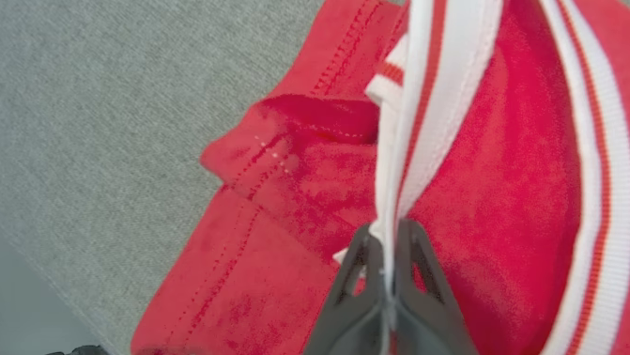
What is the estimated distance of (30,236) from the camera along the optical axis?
0.726 ft

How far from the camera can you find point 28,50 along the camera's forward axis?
222 mm

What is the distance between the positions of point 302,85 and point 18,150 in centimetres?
14.7

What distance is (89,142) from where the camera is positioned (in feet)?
0.674

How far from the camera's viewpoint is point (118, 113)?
0.201 meters

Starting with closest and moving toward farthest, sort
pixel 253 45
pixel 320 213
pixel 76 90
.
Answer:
1. pixel 320 213
2. pixel 253 45
3. pixel 76 90

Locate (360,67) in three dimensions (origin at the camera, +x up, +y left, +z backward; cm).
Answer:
(3.5, -1.4, -14.8)

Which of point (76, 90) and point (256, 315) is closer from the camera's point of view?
point (256, 315)

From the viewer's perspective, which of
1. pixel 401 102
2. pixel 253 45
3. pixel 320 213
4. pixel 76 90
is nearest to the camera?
pixel 401 102

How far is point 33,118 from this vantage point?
0.718 ft

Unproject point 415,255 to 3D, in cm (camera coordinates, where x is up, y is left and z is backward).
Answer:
(-1.6, -2.0, -9.2)

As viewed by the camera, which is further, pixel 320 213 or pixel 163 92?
pixel 163 92

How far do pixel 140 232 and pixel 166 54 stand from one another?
0.235 feet

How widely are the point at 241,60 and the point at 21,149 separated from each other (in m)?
0.115

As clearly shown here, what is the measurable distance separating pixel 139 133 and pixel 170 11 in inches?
2.00

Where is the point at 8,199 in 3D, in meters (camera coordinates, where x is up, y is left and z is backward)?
(-0.010, 0.139, -0.226)

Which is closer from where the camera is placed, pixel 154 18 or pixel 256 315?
pixel 256 315

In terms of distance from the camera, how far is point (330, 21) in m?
0.154

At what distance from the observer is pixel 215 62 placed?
7.34 inches

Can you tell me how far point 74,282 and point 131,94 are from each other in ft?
0.279

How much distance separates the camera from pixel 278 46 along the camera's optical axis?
0.178 m

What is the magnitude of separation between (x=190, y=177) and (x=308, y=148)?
6.8 centimetres

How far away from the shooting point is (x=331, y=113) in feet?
0.440
